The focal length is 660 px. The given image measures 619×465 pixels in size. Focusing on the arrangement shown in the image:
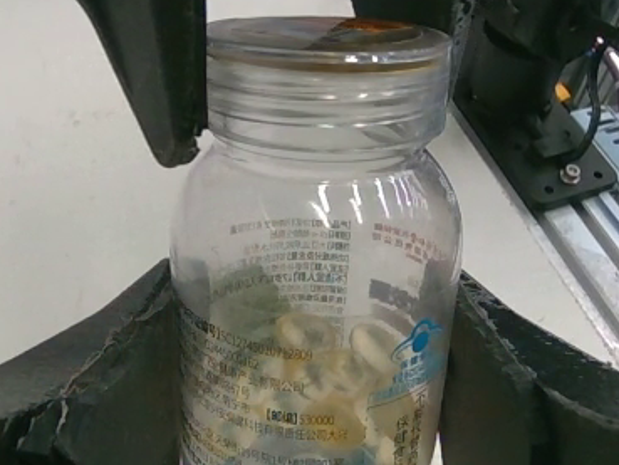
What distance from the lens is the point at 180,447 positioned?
0.13 meters

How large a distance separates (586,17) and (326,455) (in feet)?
1.14

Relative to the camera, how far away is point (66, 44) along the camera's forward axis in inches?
19.88

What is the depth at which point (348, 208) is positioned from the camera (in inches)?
3.67

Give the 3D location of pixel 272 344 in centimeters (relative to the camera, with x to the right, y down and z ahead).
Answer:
(-0.6, 1.7, 10.0)

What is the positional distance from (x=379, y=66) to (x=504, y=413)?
4.9 centimetres

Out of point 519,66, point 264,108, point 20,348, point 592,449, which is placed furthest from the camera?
point 519,66

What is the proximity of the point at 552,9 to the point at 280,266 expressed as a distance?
33.2 centimetres

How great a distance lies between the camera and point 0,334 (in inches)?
14.51

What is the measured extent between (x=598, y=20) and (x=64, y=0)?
411 mm

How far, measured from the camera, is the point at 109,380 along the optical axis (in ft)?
0.28

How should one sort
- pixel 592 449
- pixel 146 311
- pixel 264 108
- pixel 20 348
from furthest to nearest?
pixel 20 348
pixel 146 311
pixel 264 108
pixel 592 449

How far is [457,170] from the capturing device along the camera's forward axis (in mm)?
448

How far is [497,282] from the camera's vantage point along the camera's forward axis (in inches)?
15.70

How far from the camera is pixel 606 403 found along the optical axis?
73 millimetres

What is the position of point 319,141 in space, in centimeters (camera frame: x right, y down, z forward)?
(0.1, -1.2, 8.9)

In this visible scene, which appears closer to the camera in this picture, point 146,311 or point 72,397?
point 72,397

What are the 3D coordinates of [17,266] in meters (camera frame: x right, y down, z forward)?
(-0.174, 0.020, 0.393)

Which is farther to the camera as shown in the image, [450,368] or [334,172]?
[450,368]

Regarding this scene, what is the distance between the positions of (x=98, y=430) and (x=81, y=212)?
0.36 metres

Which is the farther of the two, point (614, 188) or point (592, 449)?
point (614, 188)

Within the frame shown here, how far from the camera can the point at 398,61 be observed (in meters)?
0.09

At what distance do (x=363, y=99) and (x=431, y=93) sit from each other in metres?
0.01
